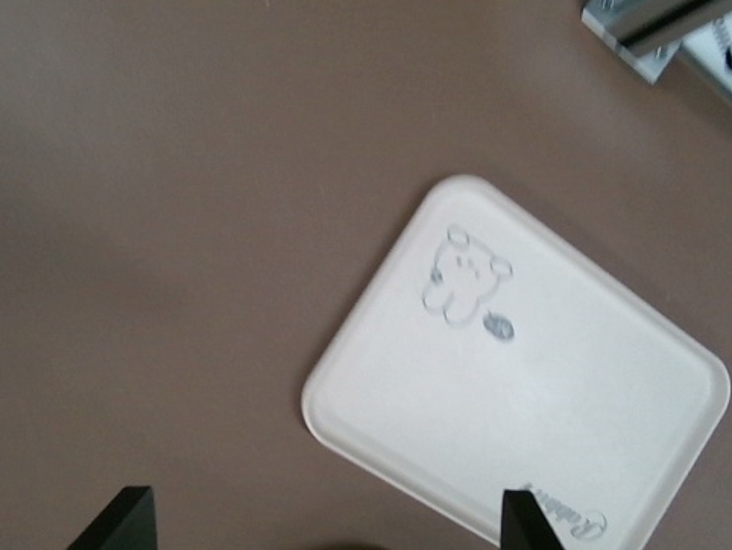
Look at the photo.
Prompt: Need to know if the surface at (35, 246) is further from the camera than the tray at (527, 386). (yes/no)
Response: no

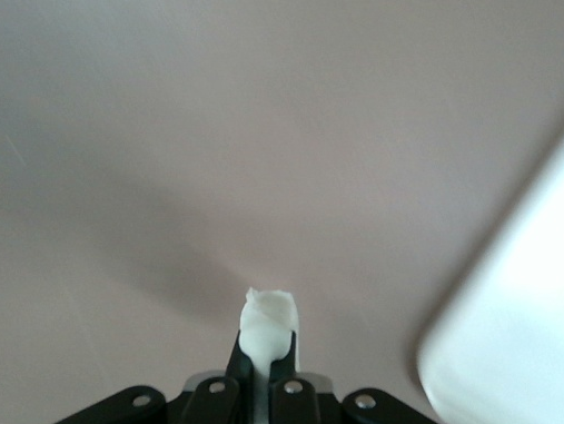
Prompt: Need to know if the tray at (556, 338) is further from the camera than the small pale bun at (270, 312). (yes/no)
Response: yes

